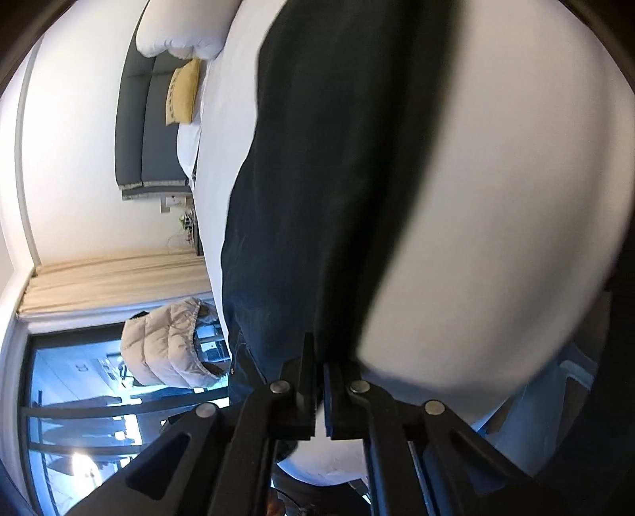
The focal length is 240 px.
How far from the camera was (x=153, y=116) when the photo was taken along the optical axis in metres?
1.174

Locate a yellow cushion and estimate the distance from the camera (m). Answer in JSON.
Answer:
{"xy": [183, 93], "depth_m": 0.886}

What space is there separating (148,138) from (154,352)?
148.5 centimetres

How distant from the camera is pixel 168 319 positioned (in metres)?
1.150

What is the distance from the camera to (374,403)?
70 millimetres

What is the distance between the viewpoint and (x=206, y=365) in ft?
3.904

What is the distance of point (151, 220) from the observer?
1757mm

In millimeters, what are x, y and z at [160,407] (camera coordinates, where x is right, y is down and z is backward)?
(-932, 787, -1055)

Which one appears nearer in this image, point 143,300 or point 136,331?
point 136,331

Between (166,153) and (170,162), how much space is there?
0.078 meters

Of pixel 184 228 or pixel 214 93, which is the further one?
pixel 184 228

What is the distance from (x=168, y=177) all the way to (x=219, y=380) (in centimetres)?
151.2

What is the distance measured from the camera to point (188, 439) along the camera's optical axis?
53mm

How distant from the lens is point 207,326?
1.351 meters

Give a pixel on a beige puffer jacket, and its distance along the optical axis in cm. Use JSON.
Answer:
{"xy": [166, 349], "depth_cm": 106.0}

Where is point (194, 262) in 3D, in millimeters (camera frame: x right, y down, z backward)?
(-999, -94, -1784)

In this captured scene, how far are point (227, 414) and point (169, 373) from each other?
1300 millimetres

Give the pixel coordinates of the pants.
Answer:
(317, 178)

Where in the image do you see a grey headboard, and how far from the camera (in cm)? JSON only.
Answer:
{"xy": [146, 131], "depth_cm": 121.8}

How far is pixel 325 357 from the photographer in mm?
107

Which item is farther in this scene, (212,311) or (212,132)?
(212,311)
